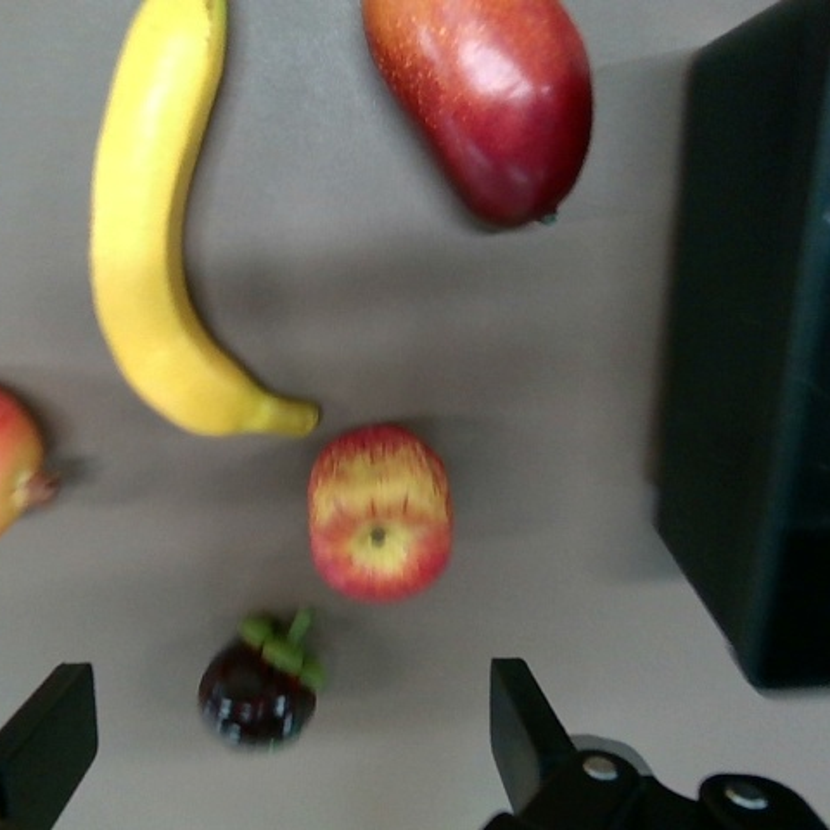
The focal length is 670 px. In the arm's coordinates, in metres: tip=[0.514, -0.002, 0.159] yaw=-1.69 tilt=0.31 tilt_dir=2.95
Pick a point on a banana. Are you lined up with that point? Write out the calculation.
Banana: pixel (166, 355)
Where the gripper would land: (324, 413)
Gap right in the picture ≈ -0.064 m
Gap up in the picture ≈ 0.040 m
Picture right, in the arm's axes = (cos(yaw), sin(yaw)) = (cos(-1.69), sin(-1.69)) = (-0.119, -0.993)
Picture up, in the arm's axes = (-sin(yaw), cos(yaw)) = (0.993, -0.119)
Move = gap right · picture right + gap up · picture up = -0.064 · (-0.119, -0.993) + 0.040 · (0.993, -0.119) = (0.047, 0.059) m
Target = tip + move = (0.514, -0.002) + (0.047, 0.059) = (0.561, 0.057) m
Distance to move = √(0.047² + 0.059²) = 0.075 m
Lined up (within 0.02 m)? 0.075 ≥ 0.02, so no
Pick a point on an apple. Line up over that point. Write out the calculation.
Apple: pixel (377, 491)
Where the gripper would land: (324, 413)
Gap right in the picture ≈ 0.024 m
Gap up in the picture ≈ -0.013 m
Picture right, in the arm's axes = (cos(yaw), sin(yaw)) = (cos(-1.69), sin(-1.69)) = (-0.119, -0.993)
Picture up, in the arm's axes = (-sin(yaw), cos(yaw)) = (0.993, -0.119)
Move = gap right · picture right + gap up · picture up = 0.024 · (-0.119, -0.993) + (-0.013) · (0.993, -0.119) = (-0.016, -0.022) m
Target = tip + move = (0.514, -0.002) + (-0.016, -0.022) = (0.498, -0.024) m
Distance to move = √((-0.016)² + (-0.022)²) = 0.027 m
Lined up already (within 0.02 m)? 0.027 ≥ 0.02, so no
